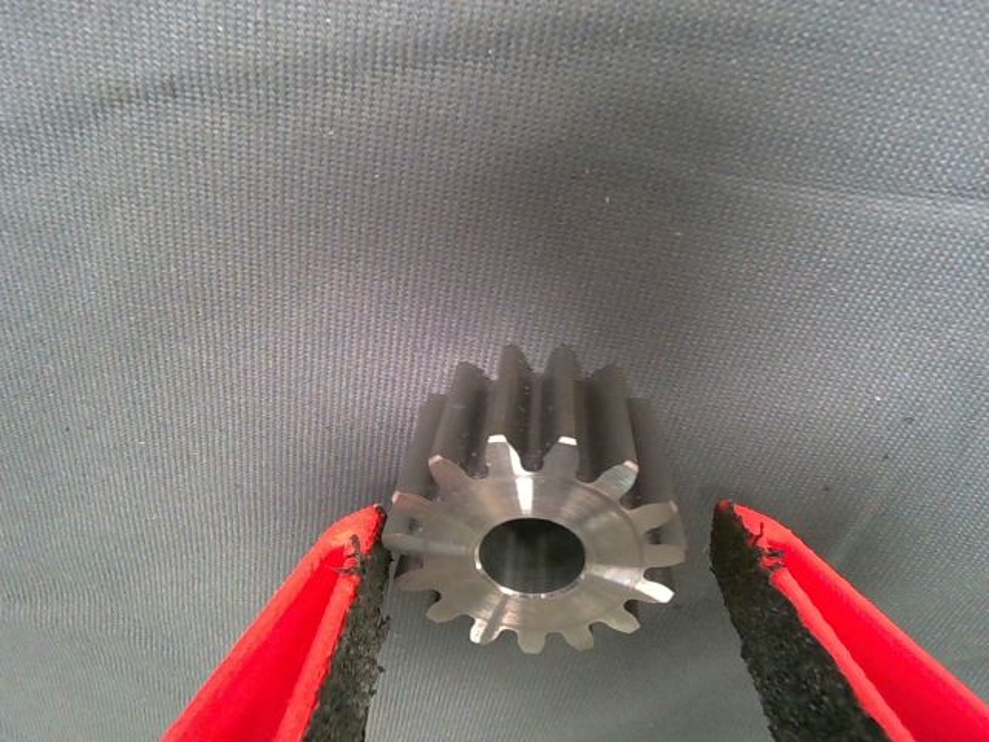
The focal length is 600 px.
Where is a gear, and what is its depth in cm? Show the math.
Location: (533, 513)
Opposite edges: (406, 460), (683, 544)
Apparent size = sqrt((683 - 406)^2 + (544 - 460)^2) = 289 px
Real size ≈ 3.9 cm
Depth = focal length * real size / apparent size = 600 * 3.9 / 289 = 8.1 cm
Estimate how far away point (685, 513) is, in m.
0.106
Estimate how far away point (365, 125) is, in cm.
7.7
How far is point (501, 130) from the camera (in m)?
0.076
